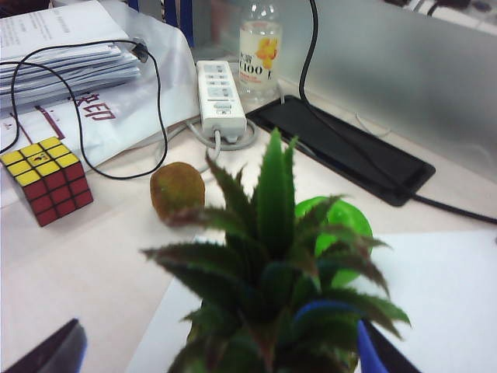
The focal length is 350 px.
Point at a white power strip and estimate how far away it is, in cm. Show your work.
Location: (221, 110)
Edge pixels: (200, 103), (239, 99)
Span in the image = √((239 - 200)² + (103 - 99)²) = 39 px
Real span ≈ 5.6 cm
Distance from the camera = focal length × real span / span in the image = 350 × 5.6 / 39 = 50.3 cm
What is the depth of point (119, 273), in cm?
32.9
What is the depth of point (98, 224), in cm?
37.0
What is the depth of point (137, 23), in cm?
58.3
